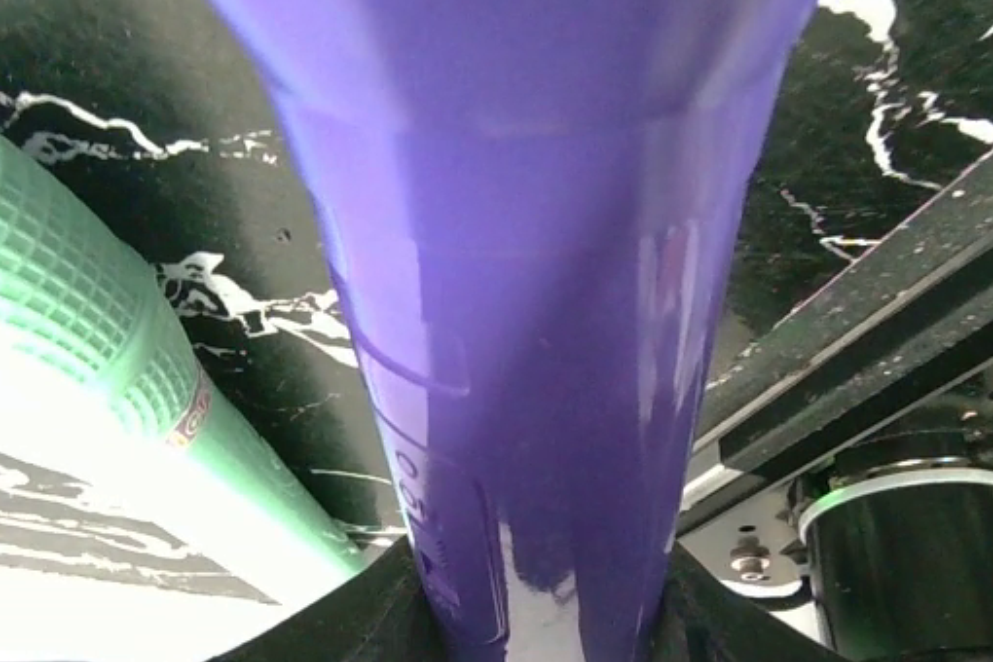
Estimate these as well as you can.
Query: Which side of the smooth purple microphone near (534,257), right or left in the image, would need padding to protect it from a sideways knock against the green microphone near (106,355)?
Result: left
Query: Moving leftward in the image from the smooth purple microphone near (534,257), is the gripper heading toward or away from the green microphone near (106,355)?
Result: toward
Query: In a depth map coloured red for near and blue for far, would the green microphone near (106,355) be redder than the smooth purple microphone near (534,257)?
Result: no
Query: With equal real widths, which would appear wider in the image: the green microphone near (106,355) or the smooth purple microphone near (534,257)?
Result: the smooth purple microphone
